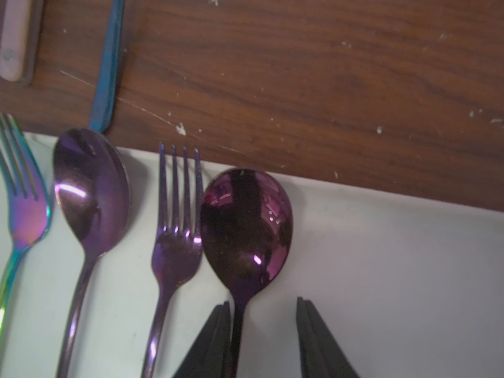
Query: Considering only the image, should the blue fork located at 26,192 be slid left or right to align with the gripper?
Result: Right
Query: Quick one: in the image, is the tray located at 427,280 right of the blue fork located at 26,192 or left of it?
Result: Right
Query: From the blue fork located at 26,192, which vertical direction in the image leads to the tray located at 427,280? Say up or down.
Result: Down
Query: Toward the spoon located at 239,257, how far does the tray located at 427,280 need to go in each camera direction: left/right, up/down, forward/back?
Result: Left by 80 mm, then up by 12 mm, then back by 8 mm
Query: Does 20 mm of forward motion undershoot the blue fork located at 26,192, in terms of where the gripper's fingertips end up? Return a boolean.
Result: True
